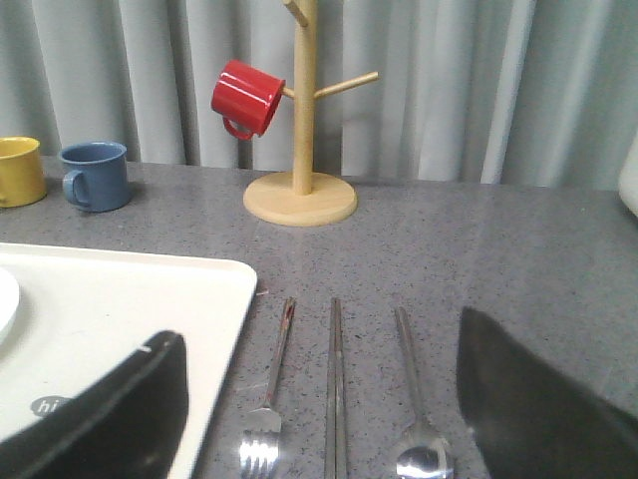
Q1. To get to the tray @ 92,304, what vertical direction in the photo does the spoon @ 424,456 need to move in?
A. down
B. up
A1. B

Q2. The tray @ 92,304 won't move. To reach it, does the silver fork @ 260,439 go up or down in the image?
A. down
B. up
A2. B

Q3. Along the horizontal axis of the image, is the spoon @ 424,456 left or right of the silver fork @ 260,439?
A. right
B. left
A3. A

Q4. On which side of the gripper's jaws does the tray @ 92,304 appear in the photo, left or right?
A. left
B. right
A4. A

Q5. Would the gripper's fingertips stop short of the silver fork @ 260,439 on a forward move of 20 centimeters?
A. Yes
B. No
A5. B

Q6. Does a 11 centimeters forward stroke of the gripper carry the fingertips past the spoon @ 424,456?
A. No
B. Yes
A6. A

